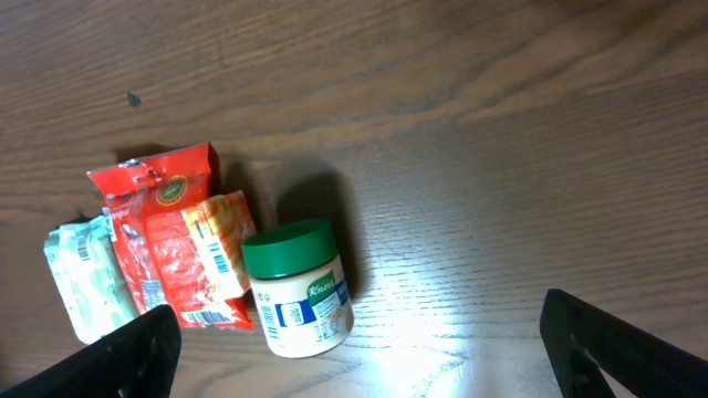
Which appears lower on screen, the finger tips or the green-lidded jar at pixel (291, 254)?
the finger tips

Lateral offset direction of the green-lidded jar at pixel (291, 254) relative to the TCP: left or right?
left

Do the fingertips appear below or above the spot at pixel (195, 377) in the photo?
above

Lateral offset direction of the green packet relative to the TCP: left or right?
left

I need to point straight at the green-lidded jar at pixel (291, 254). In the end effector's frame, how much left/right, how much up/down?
left 39 mm, then down 59 mm

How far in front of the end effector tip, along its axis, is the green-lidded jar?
123 mm

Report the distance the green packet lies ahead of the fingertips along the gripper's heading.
210 mm

